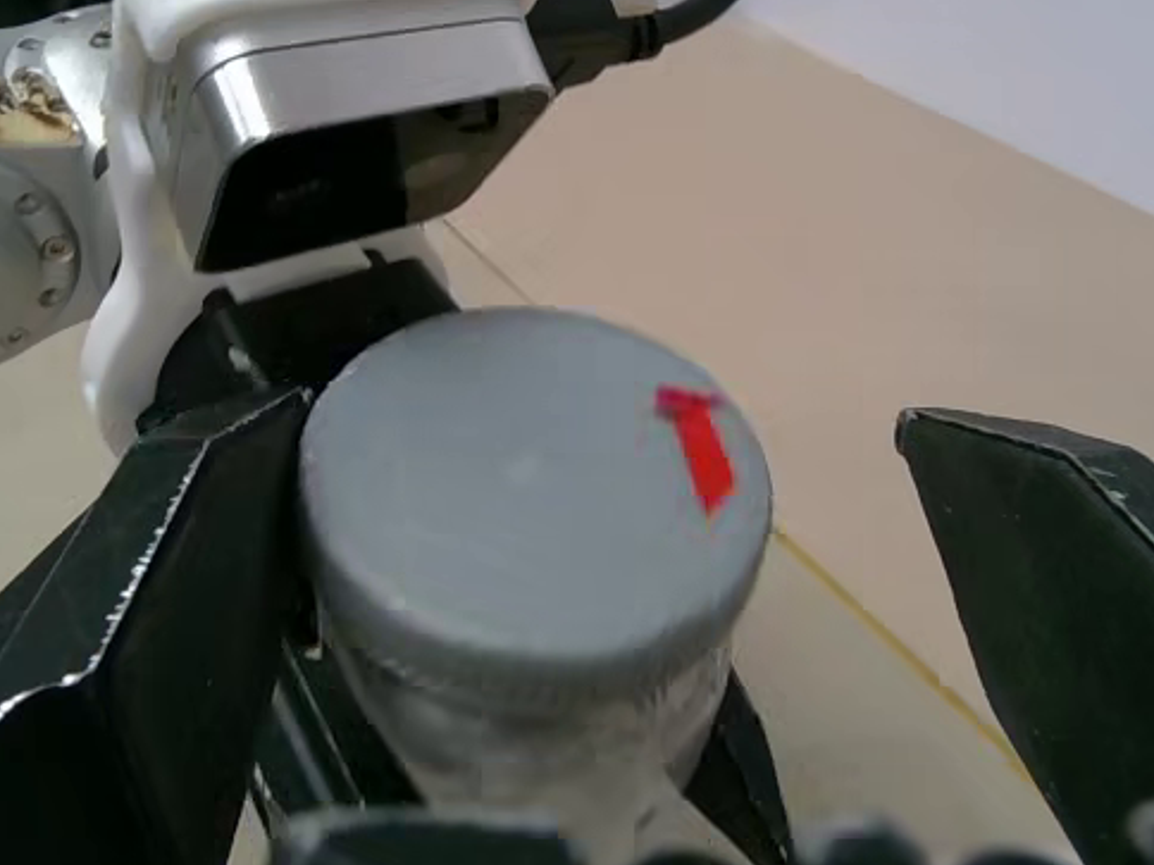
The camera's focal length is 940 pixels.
**the lid seen at <537, 489> how wide
Tell me briefly.**
I'd estimate 4.5 cm.

**how far away is the lid seen at <537, 489> from the camera in this shot
Tell me briefly.**
I'd say 9.0 cm.

